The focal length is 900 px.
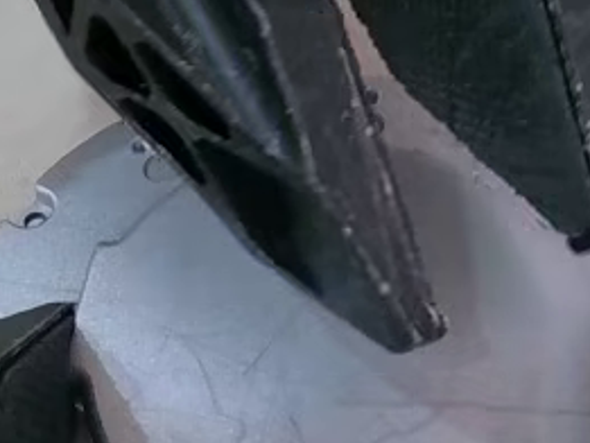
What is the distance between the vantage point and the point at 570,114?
3.32 inches

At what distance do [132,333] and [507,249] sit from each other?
44 millimetres

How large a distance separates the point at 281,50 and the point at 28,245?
0.052 metres

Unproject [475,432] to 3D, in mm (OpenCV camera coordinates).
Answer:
(19, 22, 91)

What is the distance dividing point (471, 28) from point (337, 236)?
0.033 meters

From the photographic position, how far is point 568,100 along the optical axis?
0.084 meters

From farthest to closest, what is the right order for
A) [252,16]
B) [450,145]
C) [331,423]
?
[450,145] → [331,423] → [252,16]

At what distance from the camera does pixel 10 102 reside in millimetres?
156

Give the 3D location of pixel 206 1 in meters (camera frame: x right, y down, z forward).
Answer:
(-0.007, -0.017, 0.069)

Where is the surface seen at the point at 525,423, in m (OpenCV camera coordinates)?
(0.024, 0.021, 0.092)

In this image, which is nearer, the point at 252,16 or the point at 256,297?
the point at 252,16

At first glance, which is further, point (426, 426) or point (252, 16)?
point (426, 426)

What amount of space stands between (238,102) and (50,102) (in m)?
0.096

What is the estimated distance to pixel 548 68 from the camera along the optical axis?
8.5 centimetres

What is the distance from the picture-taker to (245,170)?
0.239ft

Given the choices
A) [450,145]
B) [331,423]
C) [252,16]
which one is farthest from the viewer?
[450,145]

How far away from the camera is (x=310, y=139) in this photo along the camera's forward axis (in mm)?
69

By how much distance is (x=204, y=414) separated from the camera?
9.2cm

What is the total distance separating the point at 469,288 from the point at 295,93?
1.63 inches

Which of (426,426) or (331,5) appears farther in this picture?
(426,426)

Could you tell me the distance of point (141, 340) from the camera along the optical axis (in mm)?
96

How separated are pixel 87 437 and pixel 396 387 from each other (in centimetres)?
3.4

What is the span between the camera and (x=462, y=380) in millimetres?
94
